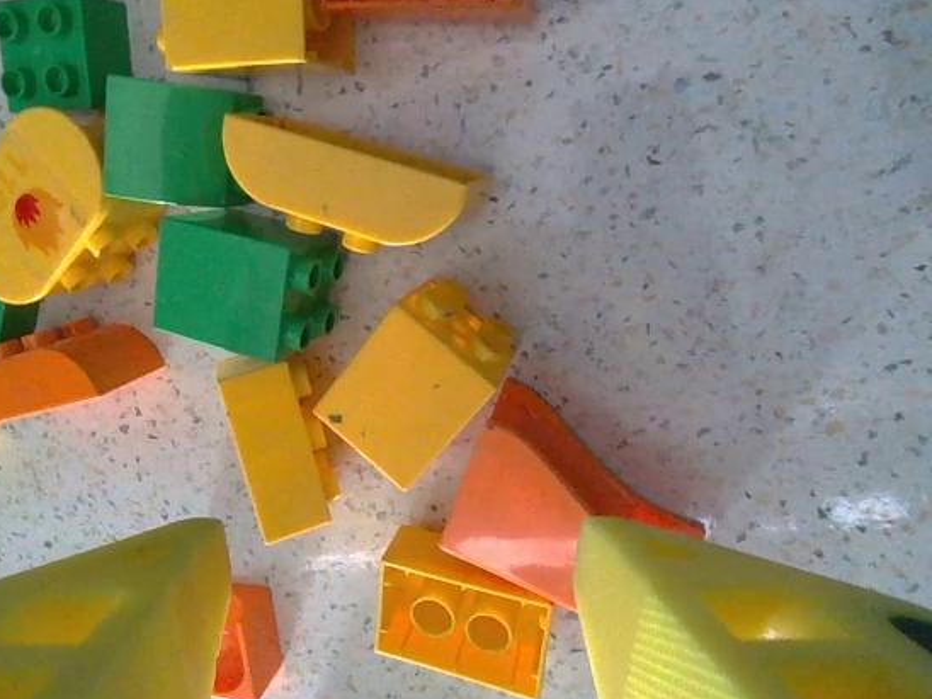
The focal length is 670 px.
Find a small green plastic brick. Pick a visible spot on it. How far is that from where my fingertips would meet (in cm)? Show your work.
Where the fingertips would meet: at (400, 550), depth ≈ 9.3 cm
Small green plastic brick: at (162, 126), depth ≈ 17.3 cm
Ahead = object depth - fingertip depth = 17.3 - 9.3 = 8.0 cm
Right of the fingertips ≈ -6.1 cm
Down from the fingertips ≈ -8.1 cm
Distance = sqrt(ahead^2 + right^2 + down^2) = sqrt(8.0^2 + (-6.1)^2 + (-8.1)^2) = 12.9 cm
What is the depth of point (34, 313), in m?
0.235
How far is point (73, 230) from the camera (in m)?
0.185
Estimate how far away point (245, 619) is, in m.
0.218
